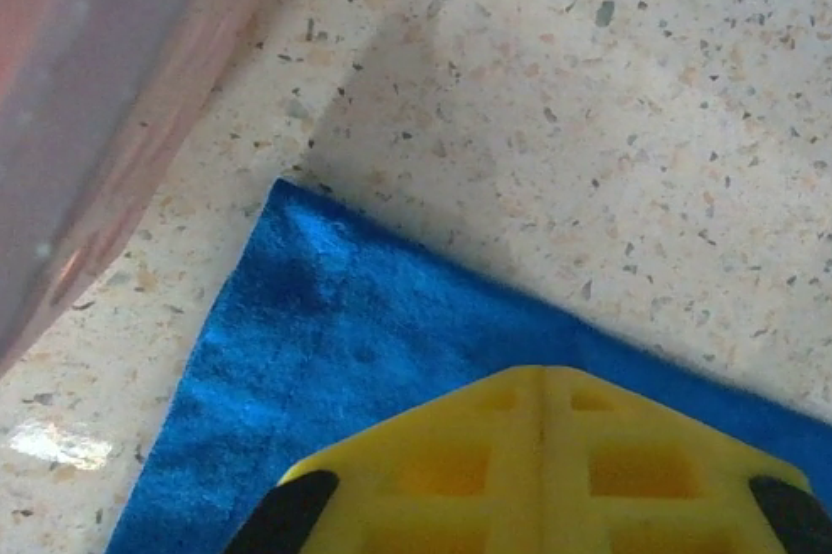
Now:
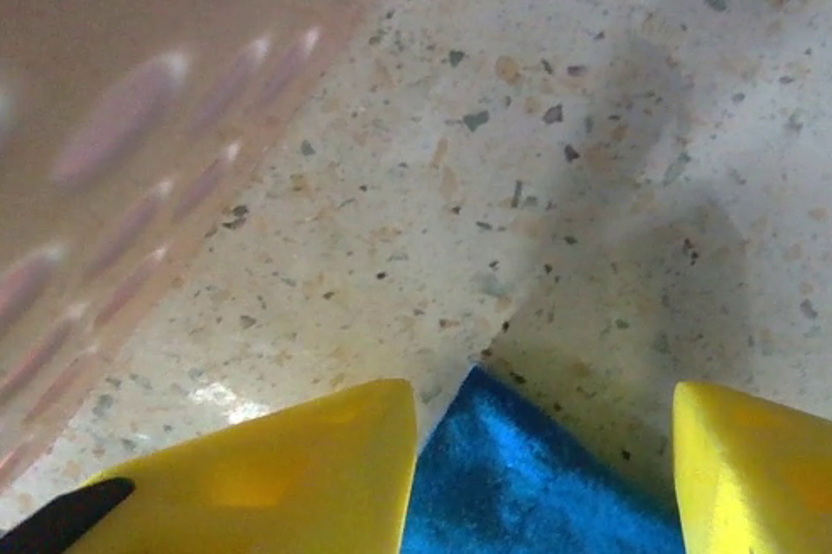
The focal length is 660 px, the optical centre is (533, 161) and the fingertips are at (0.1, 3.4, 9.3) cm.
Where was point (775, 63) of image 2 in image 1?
out of view
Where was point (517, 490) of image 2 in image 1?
[329, 269]
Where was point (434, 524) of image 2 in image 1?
[262, 311]
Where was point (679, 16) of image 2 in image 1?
out of view
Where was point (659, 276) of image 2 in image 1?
[431, 93]
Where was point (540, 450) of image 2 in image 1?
[344, 229]
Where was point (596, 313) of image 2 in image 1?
[385, 127]
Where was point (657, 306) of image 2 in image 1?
[433, 118]
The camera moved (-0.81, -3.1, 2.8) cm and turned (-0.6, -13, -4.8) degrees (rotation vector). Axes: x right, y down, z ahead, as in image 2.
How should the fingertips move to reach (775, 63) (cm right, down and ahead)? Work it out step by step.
In image 1: out of view, so can't triangulate
Depth by eye: about 9.0 cm
Right of the camera = (x - centre x) * depth / focal length = (775 - 533) * 9.0 / 660 = 3.3 cm
Down from the camera = (y - centre y) * depth / focal length = (63 - 161) * 9.0 / 660 = -1.3 cm
From the fingertips = (right, down, depth) - fingertips = (3.3, -1.3, 9.0) - (0.1, 3.4, 9.3) = (3.2, -4.7, -0.3) cm
Would closing now pinch that exact spot? no
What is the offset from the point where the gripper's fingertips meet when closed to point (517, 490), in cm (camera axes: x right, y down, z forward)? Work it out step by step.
In image 1: (329, 269)
Lens distortion: small
With the camera's turn undone = (329, 269) rotated by (0.6, 13, 4.8) degrees = (477, 247)
Shift in y = 247 - 490 = -243 px
Pixels from centre = 247 - 161 = 86 px
Depth = (focal length * move down - pixels from centre * move ahead) / shift = (660 * (-3.1) - 86 * 2.8) / (-243) = (-2046 - 240.8) / (-243) = -2286.8 / (-243) = 9.4 cm
Right of the camera = (x - centre x) * depth / focal length = (517 - 533) * 9.4 / 660 = -0.2 cm
Down from the camera = (y - centre y) * depth / focal length = (490 - 161) * 9.4 / 660 = 4.7 cm
From the fingertips = (right, down, depth) - fingertips = (-0.2, 4.7, 9.4) - (0.1, 3.4, 9.3) = (-0.3, 1.3, 0.1) cm
Would closing now pinch that exact spot? maybe
